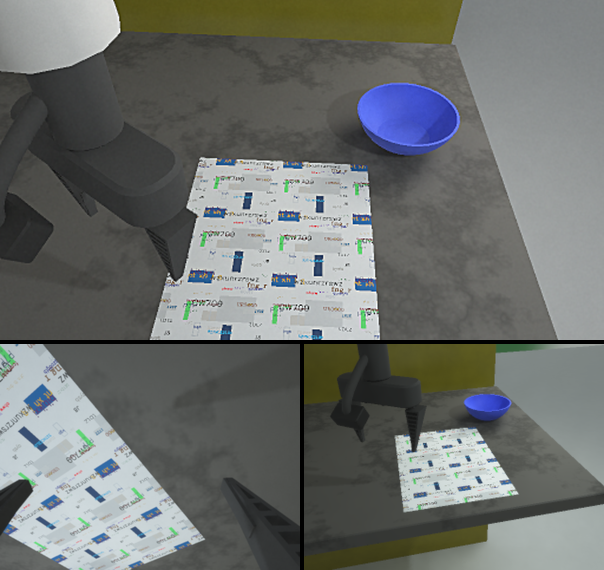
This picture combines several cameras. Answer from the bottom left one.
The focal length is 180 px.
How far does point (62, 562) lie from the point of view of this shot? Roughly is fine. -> 27 centimeters
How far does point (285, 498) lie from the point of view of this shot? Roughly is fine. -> 21 centimeters
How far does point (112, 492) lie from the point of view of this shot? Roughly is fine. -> 20 centimeters
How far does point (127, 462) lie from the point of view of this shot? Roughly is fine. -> 18 centimeters
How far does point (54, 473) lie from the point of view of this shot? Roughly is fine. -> 18 centimeters
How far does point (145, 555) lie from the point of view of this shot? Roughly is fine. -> 27 centimeters
